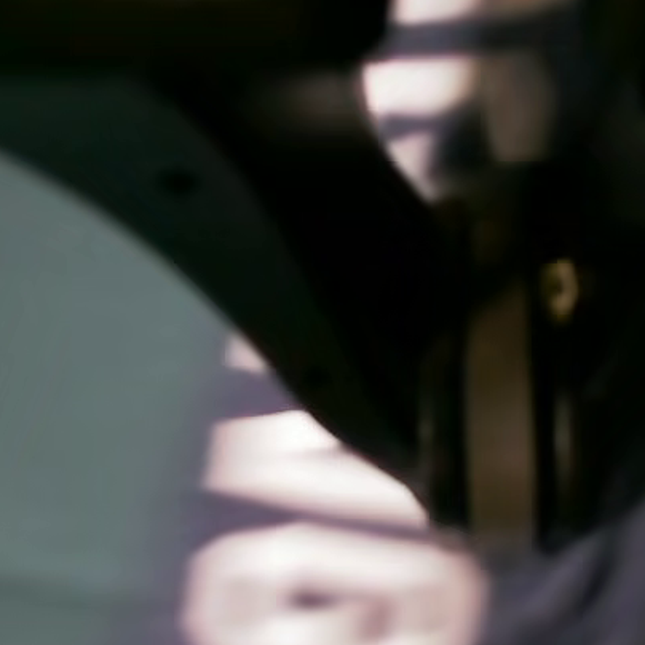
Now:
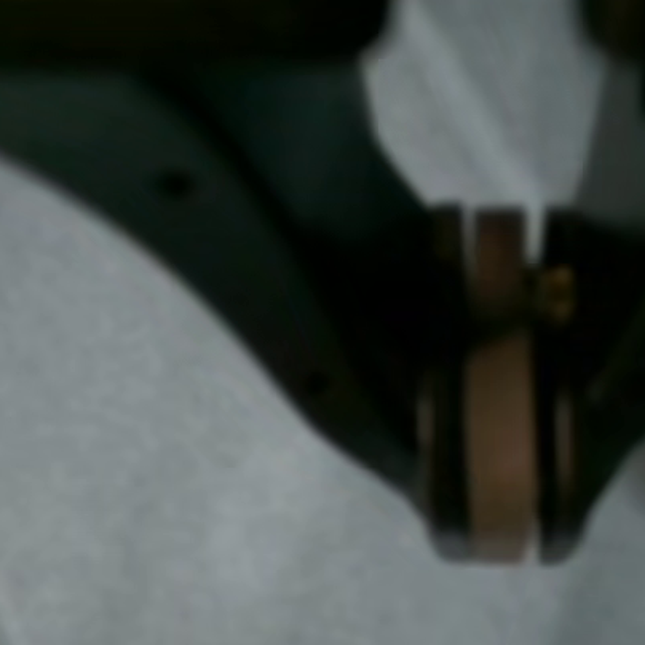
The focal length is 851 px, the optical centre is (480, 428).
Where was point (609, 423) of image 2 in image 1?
on the gripper
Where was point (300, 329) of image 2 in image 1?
on the gripper
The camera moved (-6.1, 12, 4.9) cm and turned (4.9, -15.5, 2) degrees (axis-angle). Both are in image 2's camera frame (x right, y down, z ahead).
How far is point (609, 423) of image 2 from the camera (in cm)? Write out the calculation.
In image 1: it moves with the camera, so can't triangulate
Estimated depth: about 8.6 cm
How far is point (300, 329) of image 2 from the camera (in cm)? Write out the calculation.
In image 1: it moves with the camera, so can't triangulate
Estimated depth: about 7.2 cm
